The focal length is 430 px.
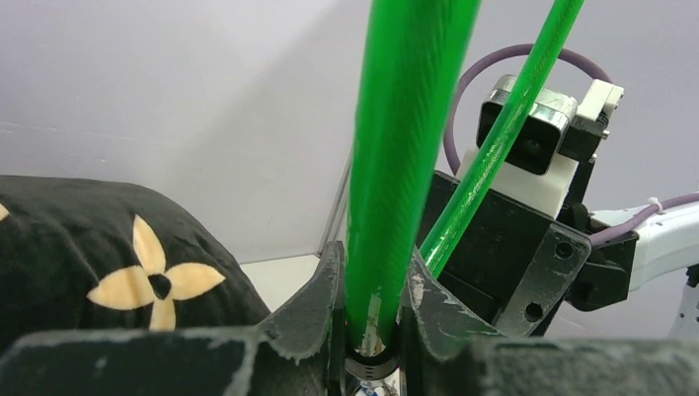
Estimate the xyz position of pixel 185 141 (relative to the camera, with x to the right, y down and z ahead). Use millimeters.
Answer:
(-286, -99, 770)

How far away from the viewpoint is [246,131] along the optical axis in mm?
855

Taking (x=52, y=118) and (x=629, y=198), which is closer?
(x=52, y=118)

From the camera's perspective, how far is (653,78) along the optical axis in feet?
2.331

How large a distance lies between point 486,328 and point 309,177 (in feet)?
3.186

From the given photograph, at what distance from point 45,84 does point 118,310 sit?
347 mm

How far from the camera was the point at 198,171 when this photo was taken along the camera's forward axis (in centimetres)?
81.2

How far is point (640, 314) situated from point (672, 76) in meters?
0.428

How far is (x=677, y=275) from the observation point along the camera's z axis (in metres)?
0.698

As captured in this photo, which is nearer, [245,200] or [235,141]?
[235,141]

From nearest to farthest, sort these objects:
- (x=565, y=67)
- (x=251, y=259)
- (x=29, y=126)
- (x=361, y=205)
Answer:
(x=361, y=205) < (x=29, y=126) < (x=565, y=67) < (x=251, y=259)

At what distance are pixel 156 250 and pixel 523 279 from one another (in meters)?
0.442

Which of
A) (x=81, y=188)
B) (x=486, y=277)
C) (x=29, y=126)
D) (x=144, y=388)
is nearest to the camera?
(x=144, y=388)

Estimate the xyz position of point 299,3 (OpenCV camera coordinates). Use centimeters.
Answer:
(-9.5, -37.7, 83.3)

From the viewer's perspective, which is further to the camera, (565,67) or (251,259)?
(251,259)

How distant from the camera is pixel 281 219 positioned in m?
1.018

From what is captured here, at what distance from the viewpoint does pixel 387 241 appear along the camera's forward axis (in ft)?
0.266

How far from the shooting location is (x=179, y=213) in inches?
23.91

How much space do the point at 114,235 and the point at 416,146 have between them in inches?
19.34

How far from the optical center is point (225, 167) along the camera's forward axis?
2.794ft

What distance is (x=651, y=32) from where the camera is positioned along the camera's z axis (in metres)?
0.709

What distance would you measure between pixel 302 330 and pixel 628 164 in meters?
0.845

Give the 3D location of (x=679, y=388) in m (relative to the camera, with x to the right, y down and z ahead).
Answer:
(0.025, 0.014, 0.030)
